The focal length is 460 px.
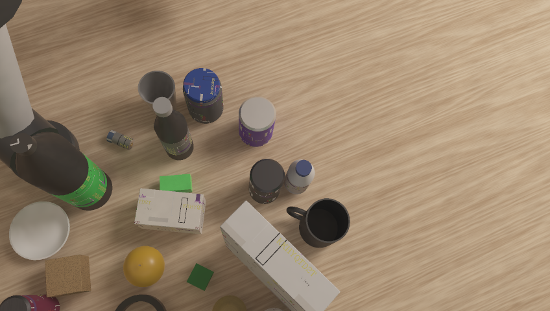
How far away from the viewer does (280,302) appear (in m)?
0.906

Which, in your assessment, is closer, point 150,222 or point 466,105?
point 150,222

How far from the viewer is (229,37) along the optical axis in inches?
41.89

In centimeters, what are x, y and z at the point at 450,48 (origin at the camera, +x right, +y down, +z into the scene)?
(42.1, -25.6, 109.8)

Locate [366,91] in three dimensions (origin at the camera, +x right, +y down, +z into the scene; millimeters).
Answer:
(211, -147, 1050)

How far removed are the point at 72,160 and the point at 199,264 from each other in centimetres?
31.9

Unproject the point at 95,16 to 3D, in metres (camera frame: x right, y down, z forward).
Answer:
(-0.415, -0.320, 1.055)

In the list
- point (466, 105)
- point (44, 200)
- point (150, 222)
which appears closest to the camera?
point (150, 222)

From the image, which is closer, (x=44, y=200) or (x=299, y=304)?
(x=299, y=304)

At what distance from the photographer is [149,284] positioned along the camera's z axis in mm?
855

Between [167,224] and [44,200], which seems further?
[44,200]

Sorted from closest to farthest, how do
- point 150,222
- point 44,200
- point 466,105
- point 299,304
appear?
1. point 299,304
2. point 150,222
3. point 44,200
4. point 466,105

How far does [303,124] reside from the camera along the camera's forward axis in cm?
101.7

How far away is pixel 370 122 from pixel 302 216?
0.897 feet

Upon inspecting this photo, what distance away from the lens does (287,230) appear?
948mm

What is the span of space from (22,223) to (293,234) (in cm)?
54.0

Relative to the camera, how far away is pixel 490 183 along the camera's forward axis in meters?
1.009

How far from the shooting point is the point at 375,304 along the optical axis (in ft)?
3.013

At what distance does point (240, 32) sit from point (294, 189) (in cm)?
40.3

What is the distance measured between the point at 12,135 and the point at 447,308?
87.3 centimetres

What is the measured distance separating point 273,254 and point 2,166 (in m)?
0.648

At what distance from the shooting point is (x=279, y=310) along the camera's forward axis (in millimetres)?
780

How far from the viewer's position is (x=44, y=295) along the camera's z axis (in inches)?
33.35
